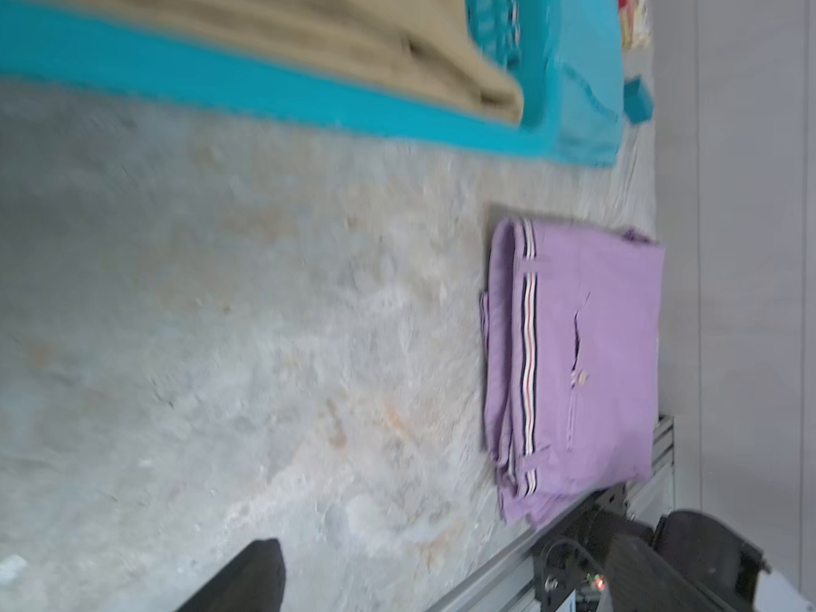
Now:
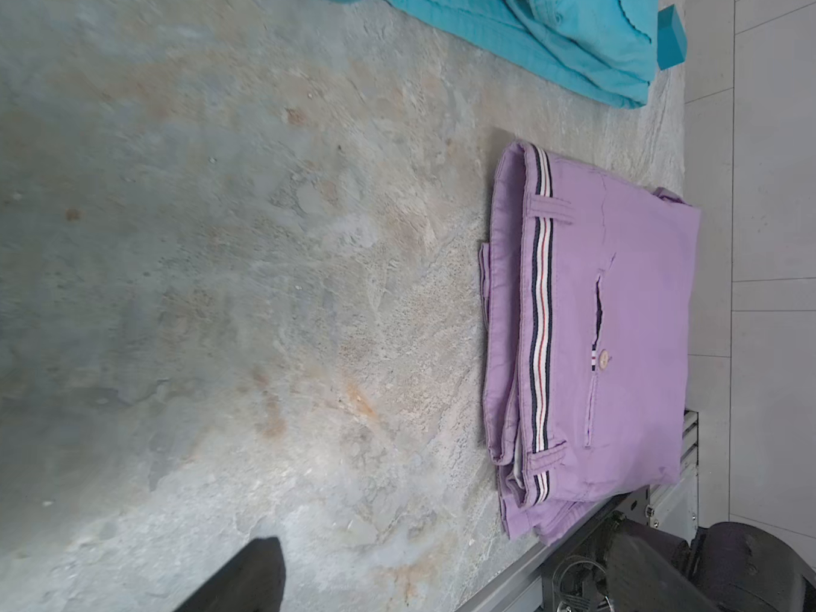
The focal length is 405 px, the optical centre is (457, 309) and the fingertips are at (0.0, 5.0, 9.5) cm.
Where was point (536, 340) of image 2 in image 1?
[525, 368]
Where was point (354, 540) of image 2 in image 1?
[392, 521]
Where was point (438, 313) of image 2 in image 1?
[450, 349]
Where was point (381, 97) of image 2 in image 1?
[408, 197]
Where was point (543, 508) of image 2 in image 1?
[533, 500]
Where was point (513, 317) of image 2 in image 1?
[507, 351]
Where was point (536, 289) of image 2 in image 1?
[524, 328]
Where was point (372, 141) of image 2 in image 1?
[403, 230]
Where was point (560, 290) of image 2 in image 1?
[544, 327]
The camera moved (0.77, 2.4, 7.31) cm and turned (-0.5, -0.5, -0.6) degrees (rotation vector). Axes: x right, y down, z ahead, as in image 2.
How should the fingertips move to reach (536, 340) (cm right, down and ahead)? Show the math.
Same point in image 1: (525, 368)
Lens distortion: small, but non-square pixels can throw off triangulation
Depth by eye: about 26.4 cm
Right of the camera = (x - centre x) * depth / focal length = (536 - 457) * 26.4 / 405 = 5.1 cm
Down from the camera = (y - centre y) * depth / focal length = (340 - 309) * 26.4 / 405 = 2.0 cm
Offset = (right, down, depth) - fingertips = (5.1, 2.0, 26.4) - (0.0, 5.0, 9.5) = (5.1, -3.0, 16.9) cm
If I closed now, would that point be between the fingertips? no
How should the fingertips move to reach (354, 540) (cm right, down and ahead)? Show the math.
Same point in image 1: (392, 521)
Lens distortion: small
With the camera's turn undone = (392, 521) rotated by (0.5, 0.5, 0.6) degrees = (394, 516)
Shift in x = 394 - 354 = 40 px
Pixels from centre = 394 - 457 = -63 px
Depth = (focal length * move right - pixels from centre * move ahead) / shift = (405 * 0.77 - (-63) * 7.31) / 40 = (311.85 - (-460.53)) / 40 = 772.38 / 40 = 19.3 cm
Right of the camera: about -4.9 cm
Down from the camera: about 10.3 cm
Offset = (right, down, depth) - fingertips = (-4.9, 10.3, 19.3) - (0.0, 5.0, 9.5) = (-4.9, 5.3, 9.8) cm
If I closed now, would that point be between the fingertips? no
